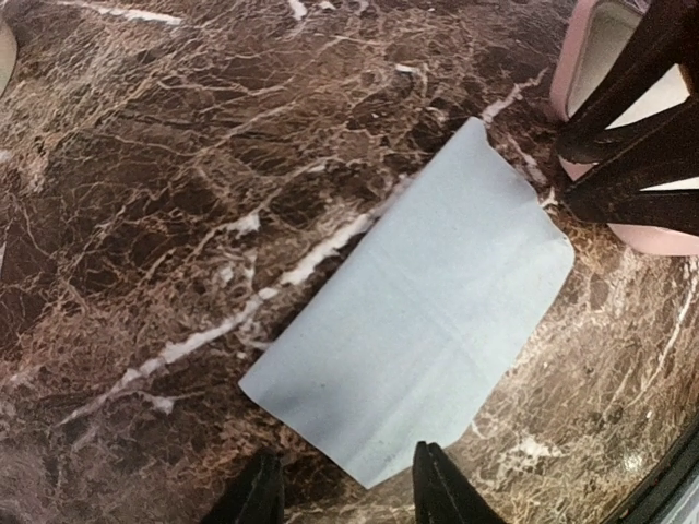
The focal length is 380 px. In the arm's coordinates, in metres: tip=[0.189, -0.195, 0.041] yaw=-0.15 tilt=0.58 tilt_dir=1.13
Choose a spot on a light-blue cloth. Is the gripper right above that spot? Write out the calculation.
Light-blue cloth: at (397, 354)
Spot straight below the gripper: (331, 428)
Error right in the image: about 0.023 m
Error up in the image: about 0.026 m
Image right, in the arm's axes = (cos(yaw), sin(yaw)) = (cos(-0.15), sin(-0.15)) = (0.989, -0.149)
Image up, in the arm's axes = (-sin(yaw), cos(yaw)) = (0.149, 0.989)
Move = error right * image right + error up * image up = 0.023 * (0.989, -0.149) + 0.026 * (0.149, 0.989) = (0.027, 0.022) m
New position = tip + move = (0.189, -0.195) + (0.027, 0.022) = (0.216, -0.173) m
Length of the move = sqrt(0.027^2 + 0.022^2) = 0.035 m
Lined up (within 0.02 m)? 0.035 >= 0.02, so no
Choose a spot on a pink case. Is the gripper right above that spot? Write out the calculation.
Pink case: at (647, 239)
Spot straight below the gripper: (331, 428)
Error right in the image: about 0.153 m
Error up in the image: about 0.069 m
Image right, in the arm's axes = (cos(yaw), sin(yaw)) = (cos(-0.15), sin(-0.15)) = (0.989, -0.149)
Image up, in the arm's axes = (-sin(yaw), cos(yaw)) = (0.149, 0.989)
Move = error right * image right + error up * image up = 0.153 * (0.989, -0.149) + 0.069 * (0.149, 0.989) = (0.162, 0.045) m
New position = tip + move = (0.189, -0.195) + (0.162, 0.045) = (0.351, -0.150) m
Length of the move = sqrt(0.162^2 + 0.045^2) = 0.168 m
Lined up (within 0.02 m)? 0.168 >= 0.02, so no
